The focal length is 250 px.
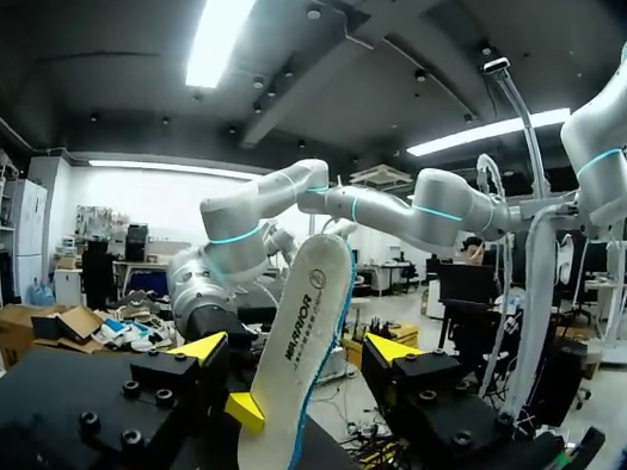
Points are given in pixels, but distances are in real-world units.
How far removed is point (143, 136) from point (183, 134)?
74.5 cm

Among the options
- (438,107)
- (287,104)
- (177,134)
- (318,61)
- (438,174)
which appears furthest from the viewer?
(177,134)

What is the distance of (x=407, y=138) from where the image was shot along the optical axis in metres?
4.612

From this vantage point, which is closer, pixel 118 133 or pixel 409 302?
pixel 118 133

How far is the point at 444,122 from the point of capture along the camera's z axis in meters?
3.778

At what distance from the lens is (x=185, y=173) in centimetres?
432.6

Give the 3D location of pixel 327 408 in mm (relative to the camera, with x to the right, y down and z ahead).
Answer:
(115, 1165, 1408)

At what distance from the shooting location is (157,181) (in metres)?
4.024

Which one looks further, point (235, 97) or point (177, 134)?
point (177, 134)

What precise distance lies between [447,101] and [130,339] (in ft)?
15.139

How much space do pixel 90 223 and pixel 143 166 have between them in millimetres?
1513

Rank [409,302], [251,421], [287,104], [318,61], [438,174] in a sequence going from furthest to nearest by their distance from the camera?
1. [409,302]
2. [287,104]
3. [318,61]
4. [438,174]
5. [251,421]

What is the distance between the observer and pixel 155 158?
3653mm

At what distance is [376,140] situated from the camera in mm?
4808

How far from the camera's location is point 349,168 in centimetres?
576.4

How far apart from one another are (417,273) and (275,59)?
612.7cm

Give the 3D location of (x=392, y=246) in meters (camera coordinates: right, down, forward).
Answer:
(2.123, 0.290, 6.574)

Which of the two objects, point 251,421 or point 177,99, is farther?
point 177,99

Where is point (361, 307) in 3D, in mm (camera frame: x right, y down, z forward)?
(644, 955, 3230)

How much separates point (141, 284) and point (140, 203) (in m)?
1.516

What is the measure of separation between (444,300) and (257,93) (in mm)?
3533

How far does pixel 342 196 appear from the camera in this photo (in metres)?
0.699

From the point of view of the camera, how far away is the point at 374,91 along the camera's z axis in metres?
3.222
